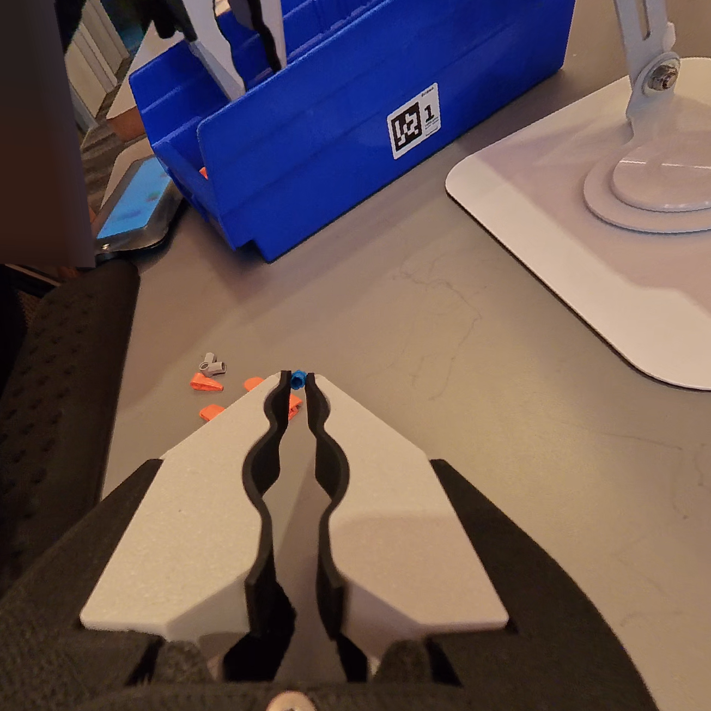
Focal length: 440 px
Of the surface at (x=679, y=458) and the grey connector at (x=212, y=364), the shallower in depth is the surface at (x=679, y=458).
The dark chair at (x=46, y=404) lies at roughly 26.5 cm from the camera.
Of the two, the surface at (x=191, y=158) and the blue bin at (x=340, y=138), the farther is the surface at (x=191, y=158).
